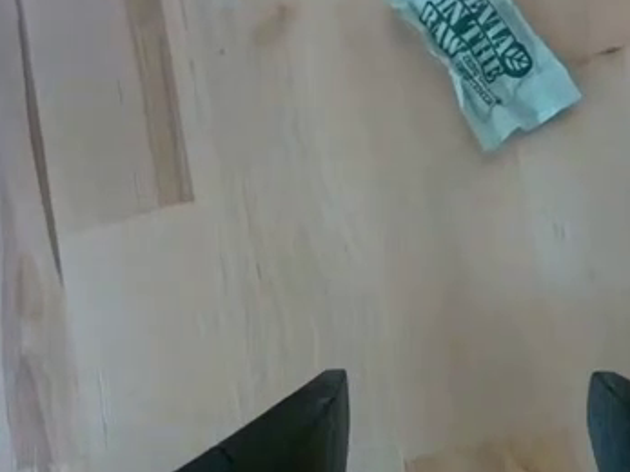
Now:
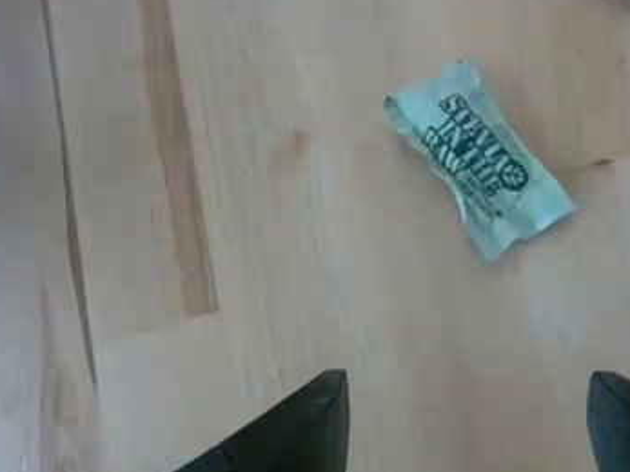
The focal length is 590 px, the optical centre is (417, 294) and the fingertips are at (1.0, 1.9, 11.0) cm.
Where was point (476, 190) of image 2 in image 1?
[475, 74]
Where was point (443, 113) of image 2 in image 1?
out of view
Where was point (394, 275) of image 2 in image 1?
[384, 165]
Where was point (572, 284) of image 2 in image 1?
[574, 181]
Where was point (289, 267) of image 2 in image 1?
[270, 155]
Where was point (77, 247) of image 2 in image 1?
[37, 129]
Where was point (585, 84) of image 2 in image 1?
out of view
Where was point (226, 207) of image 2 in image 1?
[201, 88]
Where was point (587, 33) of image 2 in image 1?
out of view
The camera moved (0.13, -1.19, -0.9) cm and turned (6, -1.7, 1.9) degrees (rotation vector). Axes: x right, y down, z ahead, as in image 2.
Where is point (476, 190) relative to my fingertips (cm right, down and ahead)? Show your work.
Same point in image 1: (475, 74)
Lens distortion: small
Without the rotation = (475, 74) rotated by (-6, 1.7, -1.9) degrees = (484, 139)
Parallax in y = 139 − 190 = -51 px
Pixels from centre = 139 − 294 = -155 px
Depth = (focal length × move down − pixels from centre × move ahead) ÷ parallax = (590 × (-1.19) − (-155) × (-0.9)) ÷ (-51) = (-702.1 − 139.5) ÷ (-51) = -841.6 ÷ (-51) = 16.5 cm
Right of the camera = (x − centre x) × depth ÷ focal length = (476 − 417) × 16.5 ÷ 590 = 1.6 cm
Down from the camera = (y − centre y) × depth ÷ focal length = (190 − 294) × 16.5 ÷ 590 = -2.9 cm
From the fingertips = (right, down, depth) − fingertips = (1.6, -2.9, 16.5) − (1.0, 1.9, 11.0) = (0.6, -4.8, 5.5) cm
Between the fingers? no
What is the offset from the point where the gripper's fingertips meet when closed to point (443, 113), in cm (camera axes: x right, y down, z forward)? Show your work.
Same point in image 1: out of view, so can't triangulate
Estimated depth ≈ 16.2 cm
Right of the camera = (x − centre x) × depth ÷ focal length = (443 − 417) × 16.2 ÷ 590 = 0.7 cm
Down from the camera = (y − centre y) × depth ÷ focal length = (113 − 294) × 16.2 ÷ 590 = -5.0 cm
From the fingertips = (right, down, depth) − fingertips = (0.7, -5.0, 16.2) − (1.0, 1.9, 11.0) = (-0.3, -6.9, 5.2) cm
Between the fingers? no
